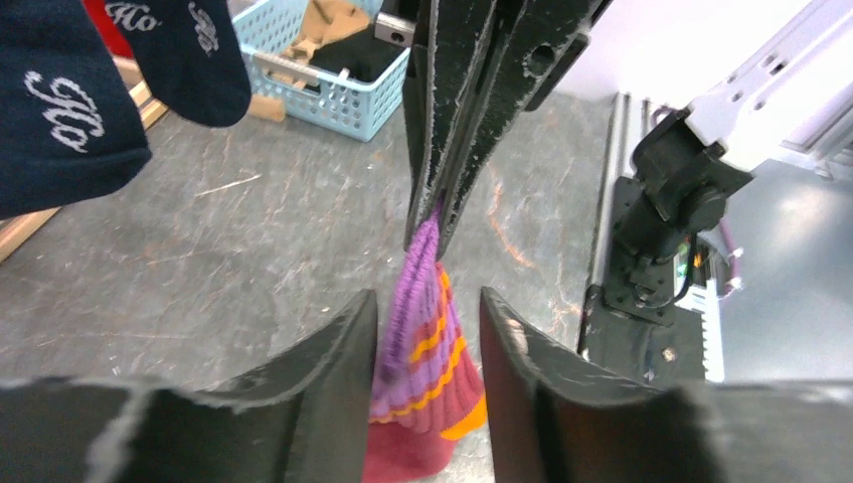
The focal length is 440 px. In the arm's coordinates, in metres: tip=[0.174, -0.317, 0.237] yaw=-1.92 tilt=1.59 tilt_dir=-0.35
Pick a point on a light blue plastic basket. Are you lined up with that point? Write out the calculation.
Light blue plastic basket: at (350, 108)
Where the gripper would land if lowered straight down: (427, 300)
Offset right in the picture ≈ -0.075 m
Offset up in the picture ≈ 0.354 m
Picture right, in the arm's axes = (cos(yaw), sin(yaw)) = (cos(-1.92), sin(-1.92)) = (-0.342, -0.940)
Picture up, in the arm's axes = (-sin(yaw), cos(yaw)) = (0.940, -0.342)
Move = offset right · picture right + offset up · picture up = -0.075 · (-0.342, -0.940) + 0.354 · (0.940, -0.342) = (0.358, -0.051) m
Target = tip + move = (0.174, -0.317) + (0.358, -0.051) = (0.532, -0.368) m
Length of the move = √(0.358² + (-0.051)²) = 0.362 m
Lined up (within 0.02 m)? 0.362 ≥ 0.02, so no
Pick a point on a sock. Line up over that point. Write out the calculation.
Sock: at (179, 34)
Where the gripper would land if lowered straight down: (427, 300)
Offset right in the picture ≈ -0.146 m
Offset up in the picture ≈ 0.177 m
Picture right, in the arm's axes = (cos(yaw), sin(yaw)) = (cos(-1.92), sin(-1.92)) = (-0.342, -0.940)
Picture up, in the arm's axes = (-sin(yaw), cos(yaw)) = (0.940, -0.342)
Move = offset right · picture right + offset up · picture up = -0.146 · (-0.342, -0.940) + 0.177 · (0.940, -0.342) = (0.216, 0.077) m
Target = tip + move = (0.174, -0.317) + (0.216, 0.077) = (0.390, -0.240) m
Length of the move = √(0.216² + 0.077²) = 0.229 m
Lined up before the move (within 0.02 m)? 0.229 ≥ 0.02, so no
